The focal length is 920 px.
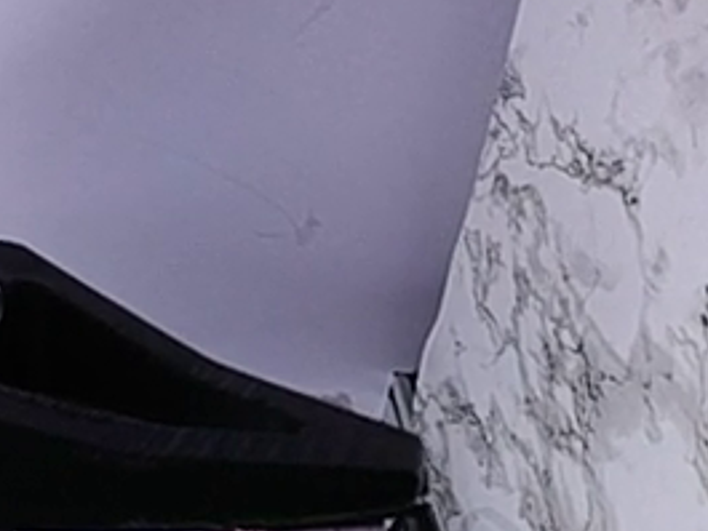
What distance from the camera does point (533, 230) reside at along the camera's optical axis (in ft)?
1.42

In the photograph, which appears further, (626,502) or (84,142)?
(84,142)

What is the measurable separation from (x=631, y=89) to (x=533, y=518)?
0.617ft

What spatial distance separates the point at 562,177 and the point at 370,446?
0.32 meters

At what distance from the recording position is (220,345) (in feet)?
2.00

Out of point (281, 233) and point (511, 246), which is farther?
point (281, 233)

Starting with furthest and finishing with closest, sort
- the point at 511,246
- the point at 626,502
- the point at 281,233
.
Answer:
the point at 281,233 > the point at 511,246 > the point at 626,502

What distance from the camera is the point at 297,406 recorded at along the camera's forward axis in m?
0.12

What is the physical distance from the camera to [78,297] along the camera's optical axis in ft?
0.43

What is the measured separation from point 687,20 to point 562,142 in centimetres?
10.9

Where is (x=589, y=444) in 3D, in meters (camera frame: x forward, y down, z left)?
(0.348, 0.069, -0.092)

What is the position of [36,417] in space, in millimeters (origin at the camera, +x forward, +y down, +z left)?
(92, 16, 33)

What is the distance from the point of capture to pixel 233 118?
1.763ft

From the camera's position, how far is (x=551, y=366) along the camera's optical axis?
15.55 inches

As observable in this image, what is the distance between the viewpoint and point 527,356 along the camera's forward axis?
421mm

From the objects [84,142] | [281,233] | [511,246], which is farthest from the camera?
[281,233]

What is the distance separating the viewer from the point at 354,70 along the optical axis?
20.94 inches

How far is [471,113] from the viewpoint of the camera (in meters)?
0.55

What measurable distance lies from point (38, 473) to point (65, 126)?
470 millimetres

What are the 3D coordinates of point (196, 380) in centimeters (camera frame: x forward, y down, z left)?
(12.0, 1.5, 2.1)

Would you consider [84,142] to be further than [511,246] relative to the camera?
Yes

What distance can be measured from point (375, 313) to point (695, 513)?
35.8cm

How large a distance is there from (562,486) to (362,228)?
25.7 cm
